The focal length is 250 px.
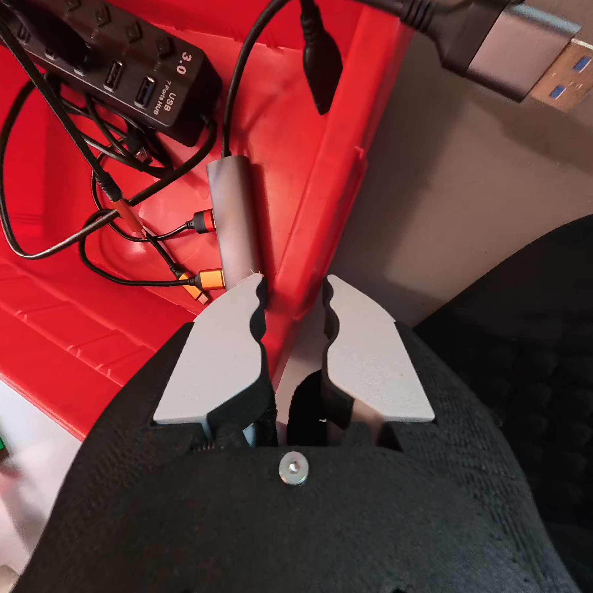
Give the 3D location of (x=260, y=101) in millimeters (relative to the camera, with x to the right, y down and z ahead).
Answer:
(-22, -121, 154)

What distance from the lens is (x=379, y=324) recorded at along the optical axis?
92mm

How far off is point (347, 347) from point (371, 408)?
0.071 ft

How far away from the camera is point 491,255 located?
0.430 ft

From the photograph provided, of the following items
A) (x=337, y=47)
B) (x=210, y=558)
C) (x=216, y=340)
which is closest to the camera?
(x=210, y=558)

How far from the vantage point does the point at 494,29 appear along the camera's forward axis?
0.231ft

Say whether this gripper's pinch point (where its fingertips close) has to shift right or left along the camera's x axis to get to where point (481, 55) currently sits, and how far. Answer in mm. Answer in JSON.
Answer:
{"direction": "right", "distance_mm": 56}

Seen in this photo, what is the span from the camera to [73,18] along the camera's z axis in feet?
0.465

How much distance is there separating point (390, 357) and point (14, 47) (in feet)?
0.615

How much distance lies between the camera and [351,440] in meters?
0.057

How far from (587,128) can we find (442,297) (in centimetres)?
9.4

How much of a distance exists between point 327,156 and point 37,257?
0.691ft

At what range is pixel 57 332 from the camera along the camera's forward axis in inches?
6.09

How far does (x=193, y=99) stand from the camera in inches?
5.67

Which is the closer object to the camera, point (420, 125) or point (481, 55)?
point (481, 55)

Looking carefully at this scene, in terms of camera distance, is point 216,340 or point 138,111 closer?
point 216,340

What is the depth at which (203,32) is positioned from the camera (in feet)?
0.510

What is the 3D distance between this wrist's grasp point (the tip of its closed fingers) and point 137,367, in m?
0.110

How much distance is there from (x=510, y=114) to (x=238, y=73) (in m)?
0.138

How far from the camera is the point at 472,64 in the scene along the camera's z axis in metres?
0.076

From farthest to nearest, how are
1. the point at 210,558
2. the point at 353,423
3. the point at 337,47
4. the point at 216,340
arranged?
1. the point at 337,47
2. the point at 216,340
3. the point at 353,423
4. the point at 210,558

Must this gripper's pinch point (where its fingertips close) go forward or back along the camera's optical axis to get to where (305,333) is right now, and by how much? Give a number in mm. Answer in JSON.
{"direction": "forward", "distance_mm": 31}

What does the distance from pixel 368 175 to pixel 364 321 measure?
0.313ft

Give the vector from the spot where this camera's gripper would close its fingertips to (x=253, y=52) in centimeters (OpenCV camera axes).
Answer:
(-2.5, -13.7, 0.6)

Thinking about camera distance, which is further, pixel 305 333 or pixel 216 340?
pixel 305 333

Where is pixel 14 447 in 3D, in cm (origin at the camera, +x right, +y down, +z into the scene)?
(-41.8, 22.3, 36.9)

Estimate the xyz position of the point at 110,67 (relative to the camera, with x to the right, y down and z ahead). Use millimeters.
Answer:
(-106, -131, 142)
